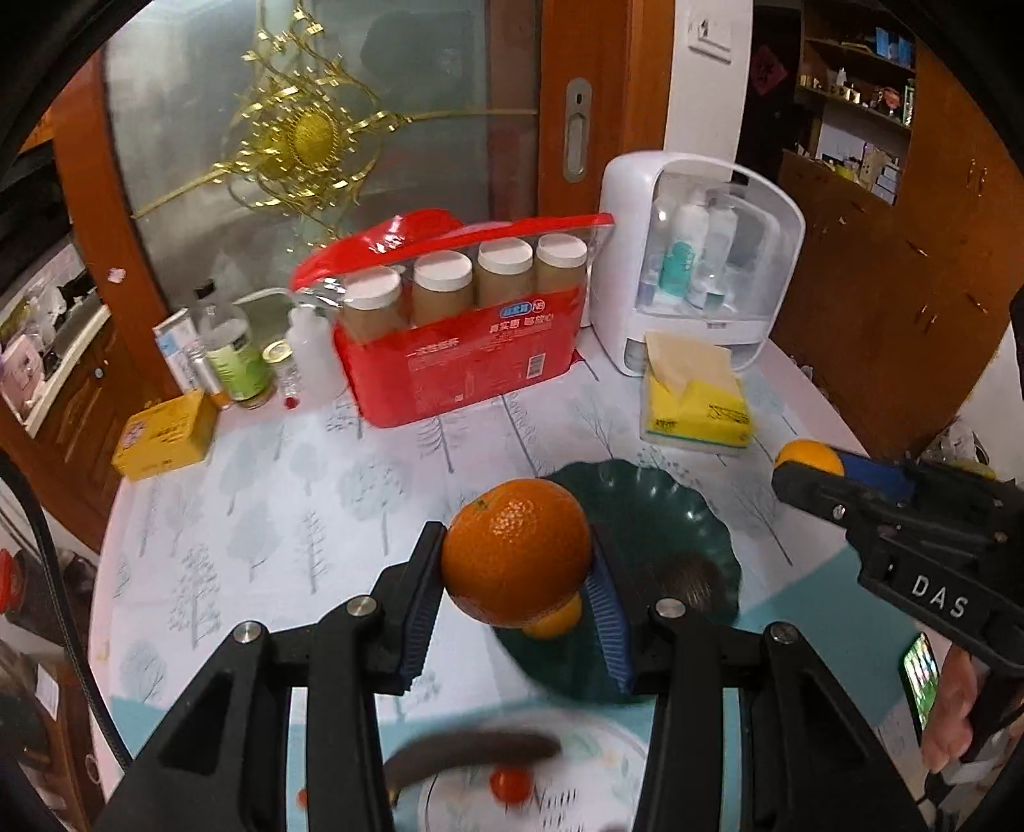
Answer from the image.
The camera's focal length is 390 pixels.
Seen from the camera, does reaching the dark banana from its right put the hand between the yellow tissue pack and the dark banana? yes
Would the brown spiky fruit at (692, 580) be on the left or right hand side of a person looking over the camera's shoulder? right
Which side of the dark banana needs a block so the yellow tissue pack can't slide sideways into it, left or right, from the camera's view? right
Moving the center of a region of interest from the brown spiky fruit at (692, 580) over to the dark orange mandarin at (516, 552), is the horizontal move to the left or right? left
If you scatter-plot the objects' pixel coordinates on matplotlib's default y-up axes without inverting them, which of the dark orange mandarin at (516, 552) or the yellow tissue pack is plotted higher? the dark orange mandarin
